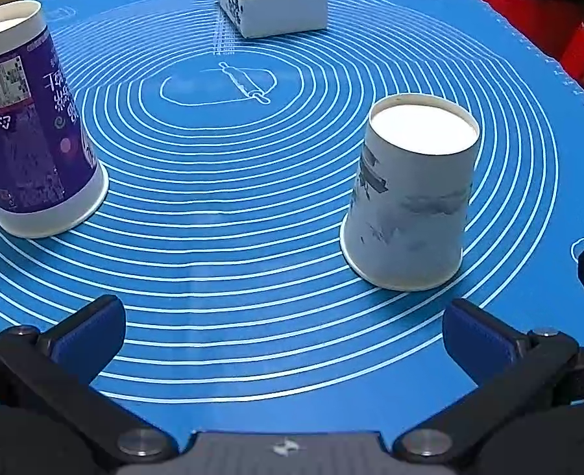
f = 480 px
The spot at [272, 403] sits 7.8 inches from the camera.
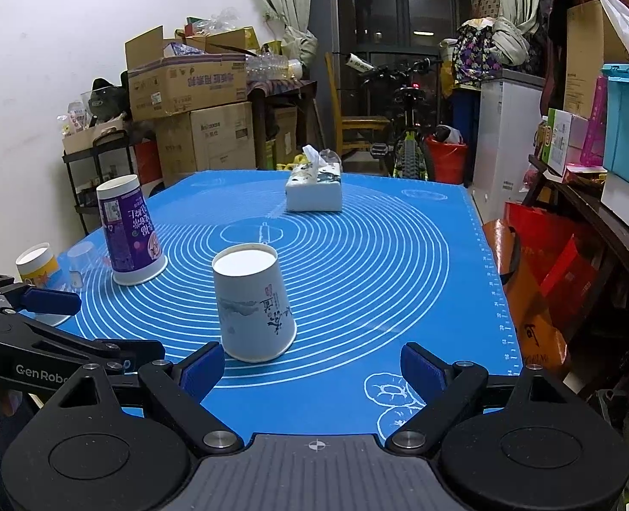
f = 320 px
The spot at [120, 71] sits 47.2 inches from the camera.
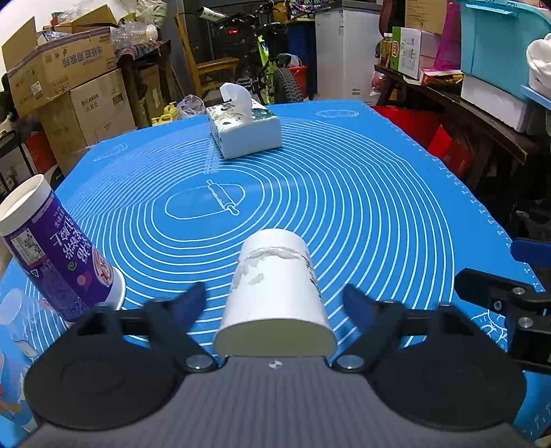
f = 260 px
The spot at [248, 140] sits 13.7 inches from the camera.
